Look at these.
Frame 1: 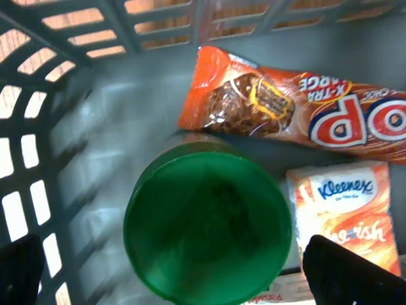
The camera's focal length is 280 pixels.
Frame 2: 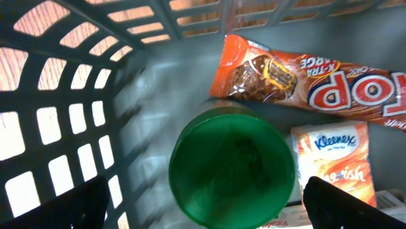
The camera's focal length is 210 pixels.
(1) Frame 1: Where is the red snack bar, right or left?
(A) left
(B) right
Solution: B
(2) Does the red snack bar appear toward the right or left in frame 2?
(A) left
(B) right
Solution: B
